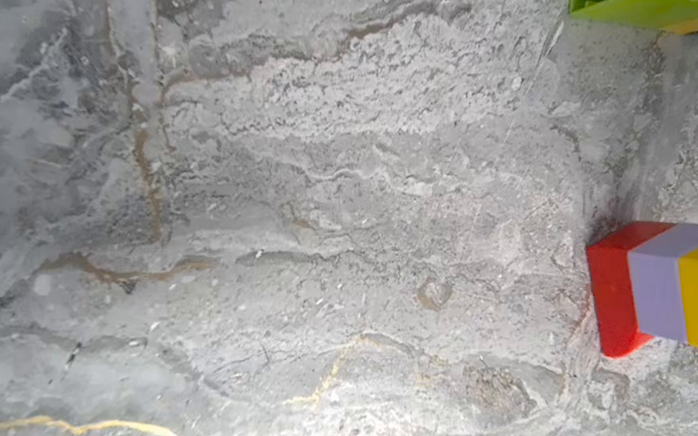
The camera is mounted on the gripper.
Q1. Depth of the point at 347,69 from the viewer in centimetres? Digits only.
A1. 17.3

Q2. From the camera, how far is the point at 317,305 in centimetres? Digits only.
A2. 17.2

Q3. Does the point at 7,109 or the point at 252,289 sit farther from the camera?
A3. point at 252,289

